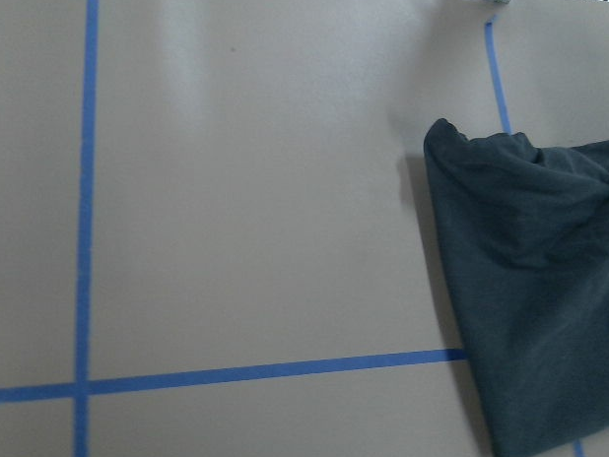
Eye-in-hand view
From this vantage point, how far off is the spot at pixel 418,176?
43.8 cm.
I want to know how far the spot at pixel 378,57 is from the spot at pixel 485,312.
26.7 cm.
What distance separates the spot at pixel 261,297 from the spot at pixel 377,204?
13.7 cm.
